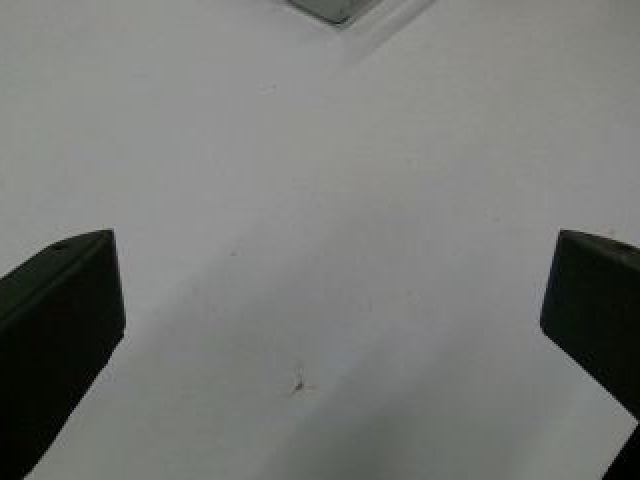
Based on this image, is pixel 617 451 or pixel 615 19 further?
pixel 615 19

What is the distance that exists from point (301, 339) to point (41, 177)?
156 millimetres

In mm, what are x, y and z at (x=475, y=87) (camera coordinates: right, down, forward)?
(76, -75, 217)

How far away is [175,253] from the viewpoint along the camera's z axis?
0.182m

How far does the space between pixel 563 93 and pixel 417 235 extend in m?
0.107

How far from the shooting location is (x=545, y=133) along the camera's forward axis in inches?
7.85

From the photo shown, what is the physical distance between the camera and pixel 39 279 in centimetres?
7.0

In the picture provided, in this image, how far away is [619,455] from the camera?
0.135 m

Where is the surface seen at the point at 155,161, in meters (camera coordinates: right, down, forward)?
(-0.081, -0.039, 0.209)

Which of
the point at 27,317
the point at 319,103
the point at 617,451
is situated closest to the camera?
the point at 27,317

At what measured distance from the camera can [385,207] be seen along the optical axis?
186 mm

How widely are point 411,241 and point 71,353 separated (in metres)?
0.132

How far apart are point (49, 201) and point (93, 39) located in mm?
123

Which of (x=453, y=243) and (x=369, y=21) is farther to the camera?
(x=369, y=21)

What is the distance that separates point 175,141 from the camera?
21.4cm

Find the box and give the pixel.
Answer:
(331, 7)

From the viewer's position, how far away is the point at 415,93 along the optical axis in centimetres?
21.8

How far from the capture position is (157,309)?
170 millimetres
